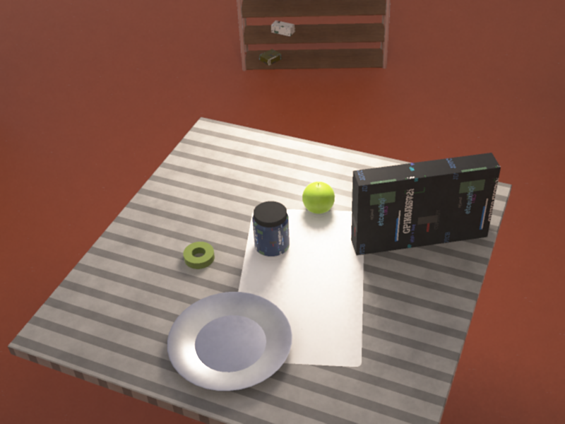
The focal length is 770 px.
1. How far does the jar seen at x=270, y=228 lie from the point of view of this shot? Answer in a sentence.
The camera is separated from the jar seen at x=270, y=228 by 1.71 m.
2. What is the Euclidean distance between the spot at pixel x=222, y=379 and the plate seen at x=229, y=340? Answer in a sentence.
As the crow flies, the spot at pixel x=222, y=379 to the plate seen at x=229, y=340 is 0.10 m.
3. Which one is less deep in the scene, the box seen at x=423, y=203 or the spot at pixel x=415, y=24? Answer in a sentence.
Between the spot at pixel x=415, y=24 and the box seen at x=423, y=203, the nearer to the camera turns out to be the box seen at x=423, y=203.
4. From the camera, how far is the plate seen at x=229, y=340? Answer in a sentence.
The range from the camera to the plate seen at x=229, y=340 is 1.59 m.
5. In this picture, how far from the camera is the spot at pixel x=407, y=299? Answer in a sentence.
The spot at pixel x=407, y=299 has a depth from the camera of 1.66 m.
